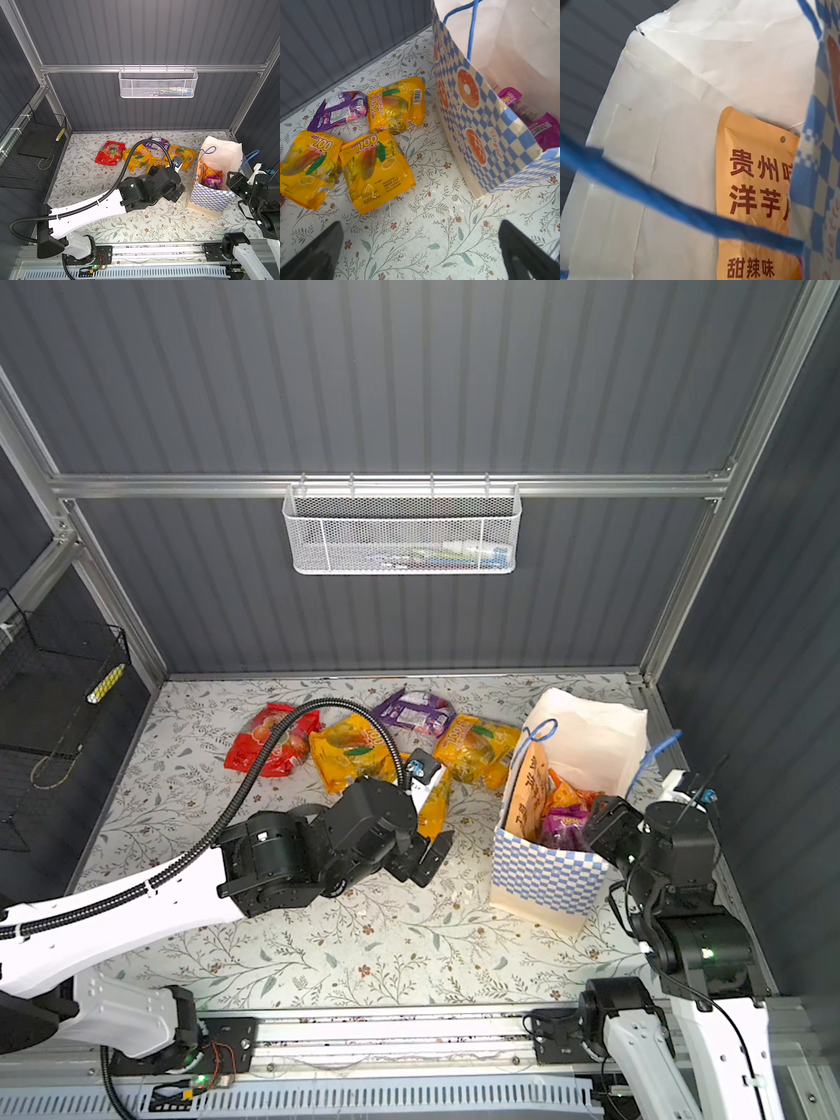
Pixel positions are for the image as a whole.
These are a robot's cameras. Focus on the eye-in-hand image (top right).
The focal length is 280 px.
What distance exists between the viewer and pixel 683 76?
272 millimetres

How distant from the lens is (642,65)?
10.09 inches

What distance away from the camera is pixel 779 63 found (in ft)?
0.765

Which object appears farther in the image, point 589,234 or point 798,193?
point 589,234

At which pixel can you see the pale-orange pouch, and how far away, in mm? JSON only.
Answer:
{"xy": [751, 196], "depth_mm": 248}

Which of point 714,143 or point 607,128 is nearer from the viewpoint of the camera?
point 607,128

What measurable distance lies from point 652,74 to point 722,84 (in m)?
0.061

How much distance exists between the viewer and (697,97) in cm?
27.6

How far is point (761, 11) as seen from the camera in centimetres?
19.6

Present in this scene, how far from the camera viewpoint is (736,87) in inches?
10.85

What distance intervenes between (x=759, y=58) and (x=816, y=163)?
16.7 cm

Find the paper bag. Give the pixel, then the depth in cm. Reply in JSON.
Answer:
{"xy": [686, 64], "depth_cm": 27.2}

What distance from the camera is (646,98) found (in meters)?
0.252

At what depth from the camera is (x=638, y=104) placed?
0.249 m

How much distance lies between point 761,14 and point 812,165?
146 mm

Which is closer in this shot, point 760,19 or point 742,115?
point 760,19

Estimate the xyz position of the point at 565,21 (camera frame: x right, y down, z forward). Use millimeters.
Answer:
(-223, -199, 604)

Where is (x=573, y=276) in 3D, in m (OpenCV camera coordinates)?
(-0.071, 0.077, 0.206)

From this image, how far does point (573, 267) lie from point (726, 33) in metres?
0.179

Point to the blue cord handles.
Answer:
[645,189]
